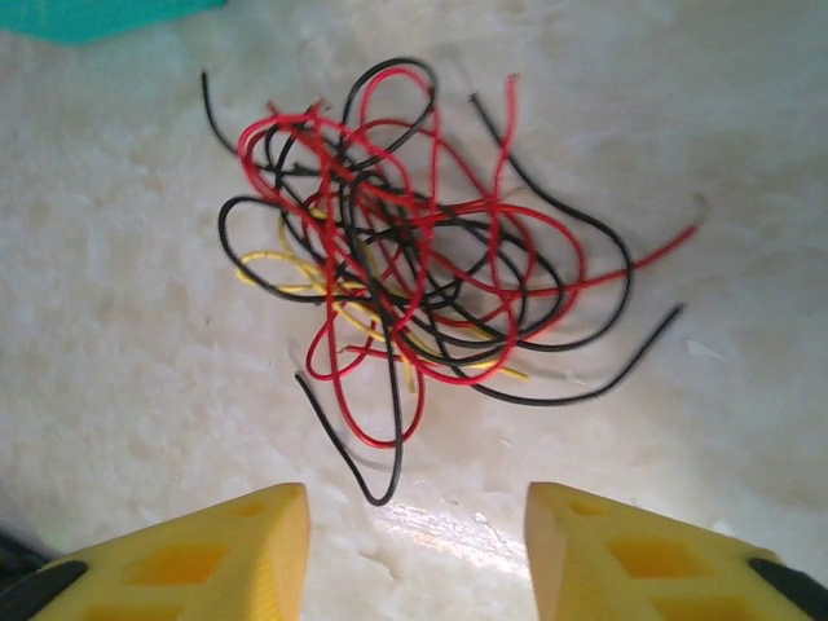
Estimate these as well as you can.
For the jaws to point directly at the teal basket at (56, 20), the camera frame direction is up.
Along where the gripper points, the separation between its tips and the teal basket is 349 millimeters.
I need to move sideways to line up with the teal basket, and the move is 255 millimeters to the left.
